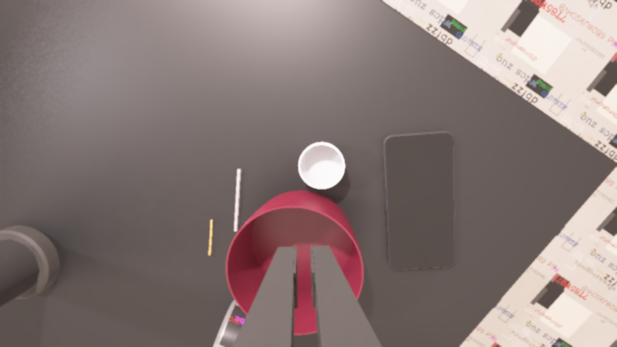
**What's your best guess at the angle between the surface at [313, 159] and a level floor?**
0 degrees

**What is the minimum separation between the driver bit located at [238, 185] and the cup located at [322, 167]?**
3 inches

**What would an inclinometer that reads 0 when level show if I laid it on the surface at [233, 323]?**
58 degrees

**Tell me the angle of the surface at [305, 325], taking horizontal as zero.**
89 degrees

